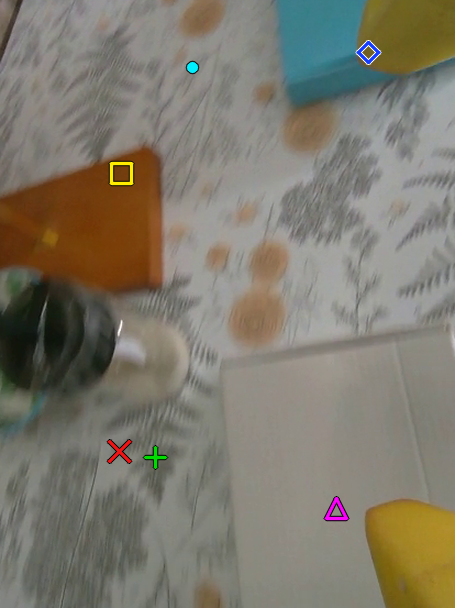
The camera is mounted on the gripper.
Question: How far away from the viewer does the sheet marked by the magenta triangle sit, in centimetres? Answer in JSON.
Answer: {"estimate_cm": 21.7}

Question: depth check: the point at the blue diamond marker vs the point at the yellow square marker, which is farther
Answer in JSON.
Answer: {"estimate": "point at the yellow square marker"}

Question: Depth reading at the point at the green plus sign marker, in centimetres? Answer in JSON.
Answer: {"estimate_cm": 29.6}

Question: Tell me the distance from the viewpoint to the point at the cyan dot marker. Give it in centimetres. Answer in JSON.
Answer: {"estimate_cm": 37.3}

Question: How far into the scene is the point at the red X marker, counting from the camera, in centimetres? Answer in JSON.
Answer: {"estimate_cm": 30.8}

